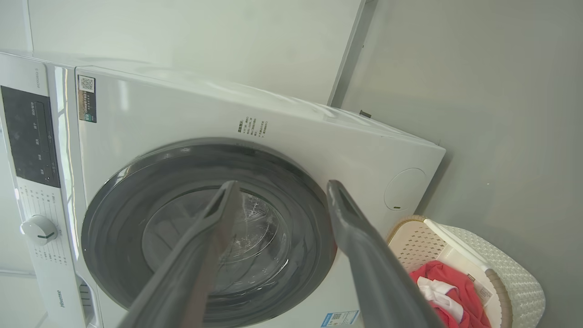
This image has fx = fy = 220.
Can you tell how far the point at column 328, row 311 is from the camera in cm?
The point at column 328, row 311 sits 63.4 centimeters from the camera.
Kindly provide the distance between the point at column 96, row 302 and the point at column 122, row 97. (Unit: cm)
The Euclidean distance from the point at column 96, row 302 to the point at column 122, row 97 measures 47.3 centimeters.
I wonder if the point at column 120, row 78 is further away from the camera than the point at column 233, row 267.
No
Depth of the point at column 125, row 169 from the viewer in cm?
The distance from the camera to the point at column 125, row 169 is 35.6 centimeters.
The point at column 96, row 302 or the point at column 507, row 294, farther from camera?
As for the point at column 96, row 302 and the point at column 507, row 294, the farther away is the point at column 96, row 302.
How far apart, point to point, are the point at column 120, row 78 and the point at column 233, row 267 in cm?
From the point at column 120, row 78 to the point at column 233, row 267 it is 44.8 centimeters.
